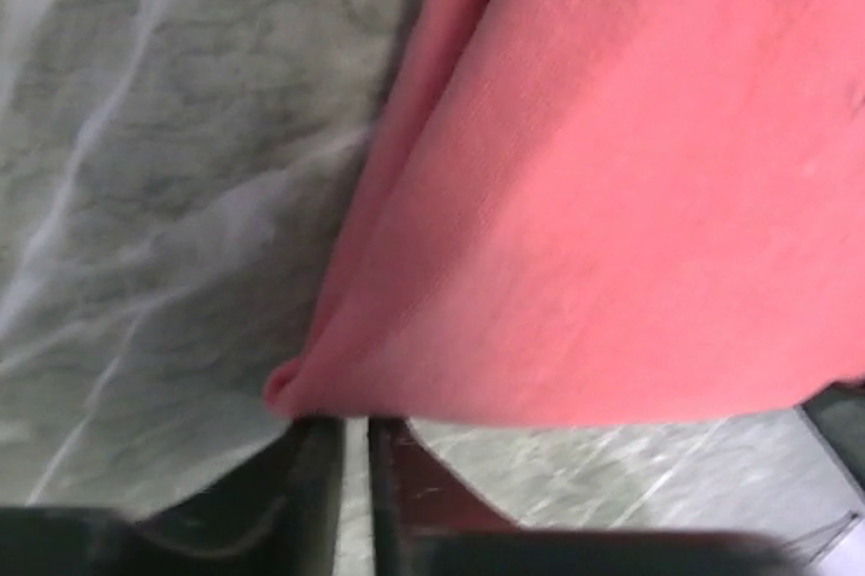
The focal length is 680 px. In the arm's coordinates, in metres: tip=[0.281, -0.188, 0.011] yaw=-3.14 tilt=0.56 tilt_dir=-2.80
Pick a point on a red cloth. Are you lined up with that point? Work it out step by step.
Red cloth: pixel (645, 202)
Where the gripper would land: (346, 389)
Error right in the picture ≈ 0.057 m
Error up in the picture ≈ 0.041 m
Picture right, in the arm's axes = (cos(yaw), sin(yaw)) = (cos(-3.14), sin(-3.14)) = (-1.000, -0.002)
Picture up, in the arm's axes = (-sin(yaw), cos(yaw)) = (0.002, -1.000)
Move = error right × picture right + error up × picture up = 0.057 × (-1.000, -0.002) + 0.041 × (0.002, -1.000) = (-0.057, -0.041) m
Target = tip + move = (0.281, -0.188) + (-0.057, -0.041) = (0.224, -0.229) m
Length of the move = √((-0.057)² + (-0.041)²) = 0.070 m
Lined up (within 0.02 m)? 0.070 ≥ 0.02, so no
